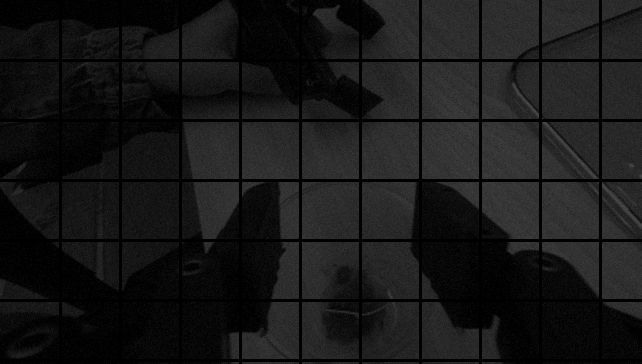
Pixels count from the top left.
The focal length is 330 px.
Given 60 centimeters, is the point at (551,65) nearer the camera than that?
Yes.
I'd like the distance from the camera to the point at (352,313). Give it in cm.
18.9
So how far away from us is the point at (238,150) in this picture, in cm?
27.2
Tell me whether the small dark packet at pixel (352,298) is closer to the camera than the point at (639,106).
Yes.
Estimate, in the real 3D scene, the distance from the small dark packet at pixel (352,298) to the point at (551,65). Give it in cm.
23.7
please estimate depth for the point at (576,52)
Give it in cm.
26.0
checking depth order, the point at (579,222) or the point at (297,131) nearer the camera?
point at (579,222)
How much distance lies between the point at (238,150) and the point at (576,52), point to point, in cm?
28.2
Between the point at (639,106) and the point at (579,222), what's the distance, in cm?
10.5
